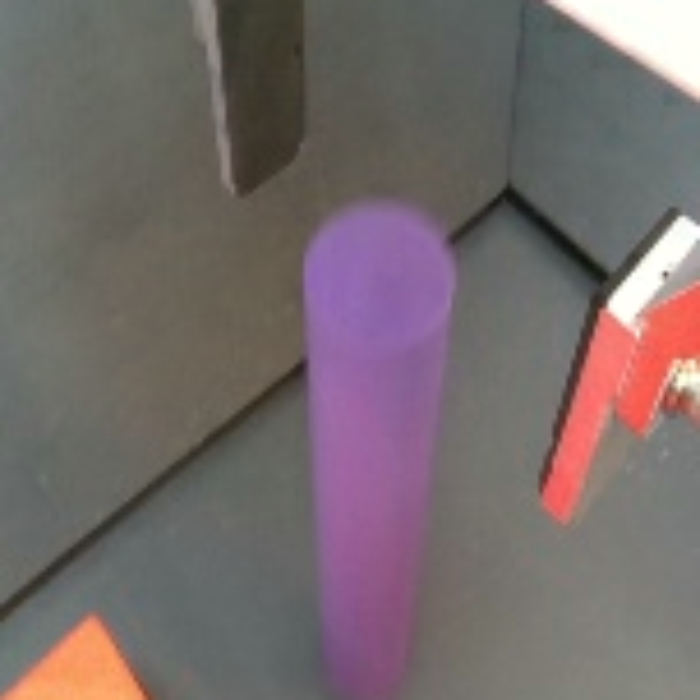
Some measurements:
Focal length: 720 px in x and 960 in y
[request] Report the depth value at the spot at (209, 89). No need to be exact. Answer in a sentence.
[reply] The spot at (209, 89) appears at a camera distance of 12 inches.
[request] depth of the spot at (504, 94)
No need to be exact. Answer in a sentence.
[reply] Relative to the camera, the spot at (504, 94) sits at a depth of 15 inches.
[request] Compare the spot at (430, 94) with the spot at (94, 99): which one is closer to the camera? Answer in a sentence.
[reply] When the spot at (430, 94) and the spot at (94, 99) are compared by distance to the camera, the closer is the spot at (94, 99).
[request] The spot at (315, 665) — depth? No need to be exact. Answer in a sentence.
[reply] The spot at (315, 665) appears at a camera distance of 11 inches.
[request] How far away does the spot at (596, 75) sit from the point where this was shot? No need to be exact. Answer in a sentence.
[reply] The distance from the camera to the spot at (596, 75) is 15 inches.
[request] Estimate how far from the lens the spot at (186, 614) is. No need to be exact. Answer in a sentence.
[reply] The spot at (186, 614) is at a depth of 11 inches.
